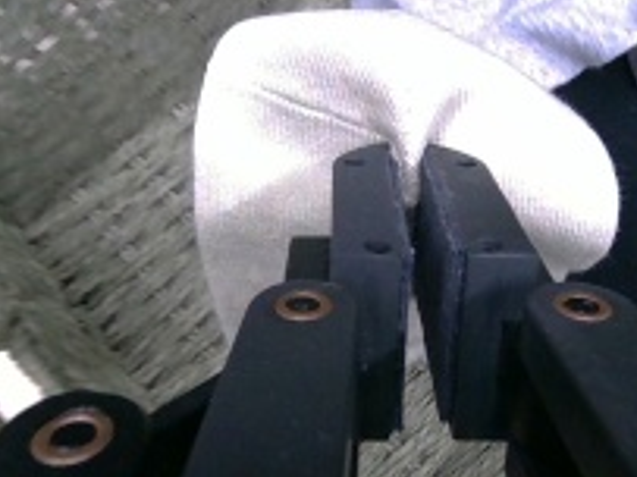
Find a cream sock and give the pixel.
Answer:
(321,127)

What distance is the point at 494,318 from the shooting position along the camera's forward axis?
3.29 inches

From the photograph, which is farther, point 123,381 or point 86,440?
point 123,381

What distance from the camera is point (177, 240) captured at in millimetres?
262

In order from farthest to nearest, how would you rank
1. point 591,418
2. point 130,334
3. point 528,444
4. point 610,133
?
point 130,334, point 610,133, point 528,444, point 591,418

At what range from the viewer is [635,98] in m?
0.243

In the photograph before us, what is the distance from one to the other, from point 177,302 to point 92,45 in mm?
106

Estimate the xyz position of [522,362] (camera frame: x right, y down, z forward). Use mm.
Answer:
(25, 15, 82)

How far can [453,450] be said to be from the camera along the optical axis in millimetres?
250

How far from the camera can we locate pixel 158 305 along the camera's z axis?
261mm

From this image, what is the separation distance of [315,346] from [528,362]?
2.5cm

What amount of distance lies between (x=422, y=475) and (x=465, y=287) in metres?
0.187

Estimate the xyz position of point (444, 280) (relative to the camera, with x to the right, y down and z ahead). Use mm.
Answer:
(17, 5, 89)

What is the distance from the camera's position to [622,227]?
0.237 m

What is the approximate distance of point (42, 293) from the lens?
23.6 centimetres

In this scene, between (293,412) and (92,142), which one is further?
(92,142)

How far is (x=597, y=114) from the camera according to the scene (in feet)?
0.787

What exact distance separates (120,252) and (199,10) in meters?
0.100
